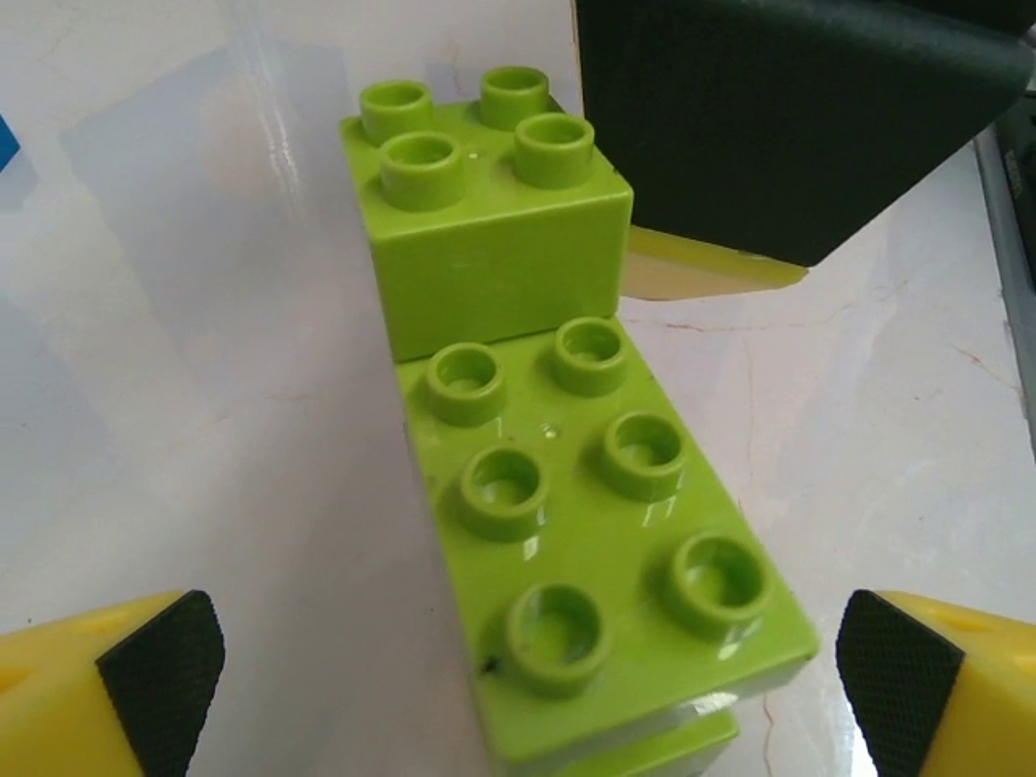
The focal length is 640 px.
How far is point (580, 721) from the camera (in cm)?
6.1
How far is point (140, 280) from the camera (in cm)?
25.9
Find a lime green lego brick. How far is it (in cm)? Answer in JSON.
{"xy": [624, 606], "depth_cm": 6.9}
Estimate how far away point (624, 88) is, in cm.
7.9
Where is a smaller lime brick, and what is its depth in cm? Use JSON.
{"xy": [494, 209], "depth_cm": 8.0}
